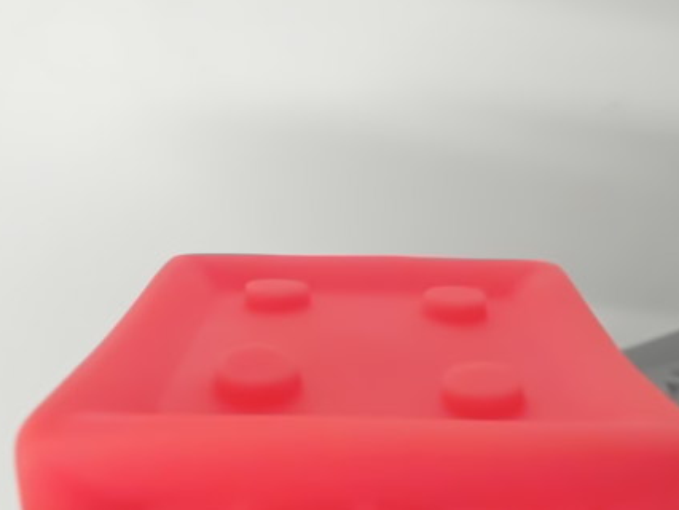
distance from camera to the spot at (667, 254) (centimeters) = 26
distance from camera to the spot at (399, 435) (centimeters) = 7
distance from camera to the spot at (381, 196) (centimeters) = 25
distance from camera to the spot at (70, 196) (centimeters) = 26
distance from camera to the spot at (493, 402) (centimeters) = 7
distance from camera to the spot at (180, 207) (centimeters) = 26
distance from camera to the spot at (201, 225) (centimeters) = 26
